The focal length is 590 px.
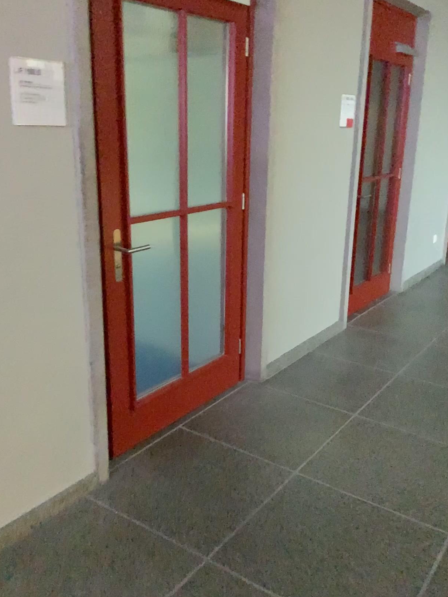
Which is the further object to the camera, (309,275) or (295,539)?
(309,275)

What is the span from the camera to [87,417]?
2.48 meters

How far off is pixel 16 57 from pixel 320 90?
2.21 metres

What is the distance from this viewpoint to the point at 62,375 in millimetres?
2308

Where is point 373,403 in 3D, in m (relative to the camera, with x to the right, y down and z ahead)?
(0.84, 0.59, 3.30)

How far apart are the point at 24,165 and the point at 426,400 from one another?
98.1 inches

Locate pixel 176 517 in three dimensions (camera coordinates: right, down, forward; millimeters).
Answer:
(-189, 869, 2343)

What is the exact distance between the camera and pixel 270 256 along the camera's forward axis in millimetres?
3474

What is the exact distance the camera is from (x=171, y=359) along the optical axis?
2.95 meters

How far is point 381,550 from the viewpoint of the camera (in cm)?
217

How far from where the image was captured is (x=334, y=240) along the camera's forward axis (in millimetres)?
4207

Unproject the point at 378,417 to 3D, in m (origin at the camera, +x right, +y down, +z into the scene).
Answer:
(0.83, 0.64, 3.14)

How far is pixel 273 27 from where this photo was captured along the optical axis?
10.2ft

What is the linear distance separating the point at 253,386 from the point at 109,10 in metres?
2.15

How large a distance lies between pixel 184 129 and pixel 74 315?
1.37 meters

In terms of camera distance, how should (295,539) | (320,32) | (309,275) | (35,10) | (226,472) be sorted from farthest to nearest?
(309,275) > (320,32) > (226,472) > (295,539) > (35,10)

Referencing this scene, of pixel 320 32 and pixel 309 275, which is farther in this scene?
pixel 309 275

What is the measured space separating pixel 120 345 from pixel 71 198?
0.73m

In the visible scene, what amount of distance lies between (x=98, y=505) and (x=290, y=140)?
2.23 m

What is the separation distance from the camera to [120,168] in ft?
7.99

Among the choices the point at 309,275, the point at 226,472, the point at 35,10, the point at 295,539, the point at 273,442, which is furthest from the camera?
the point at 309,275

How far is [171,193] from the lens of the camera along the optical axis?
10.4 feet

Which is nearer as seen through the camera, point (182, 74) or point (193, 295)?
point (182, 74)
